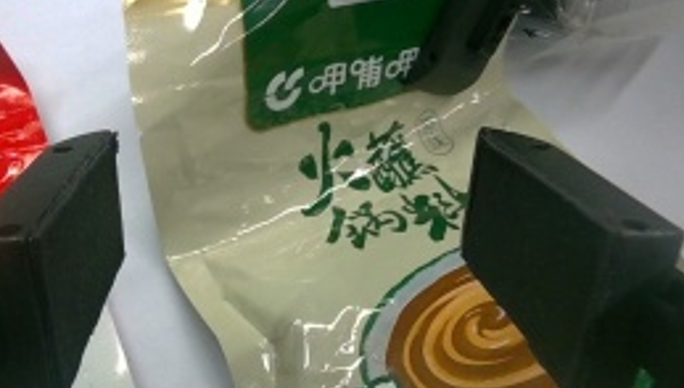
At what distance from the camera does the spot at (233, 85) appear in inches? A rough figure will do. Format: JSON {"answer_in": 6}
How far does the spot at (518, 162) sit from the spot at (299, 143) in inches? A rough figure will do. Format: JSON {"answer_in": 4}
which one closer to camera, the spot at (357, 360) or the spot at (518, 162)? Format: JSON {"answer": "spot at (518, 162)"}
Taking depth into account, what's the distance between the spot at (175, 104) and the spot at (159, 302) in inches? A rough figure will do. Format: JSON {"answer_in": 2}
